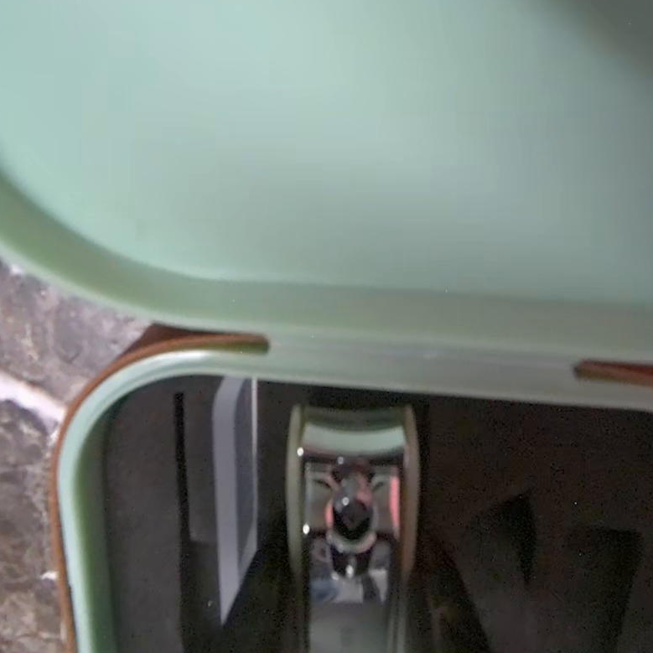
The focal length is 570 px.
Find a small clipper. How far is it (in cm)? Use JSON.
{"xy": [352, 460], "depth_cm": 8.6}
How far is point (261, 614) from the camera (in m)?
0.07
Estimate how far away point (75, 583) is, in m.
0.10
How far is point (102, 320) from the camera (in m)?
0.10
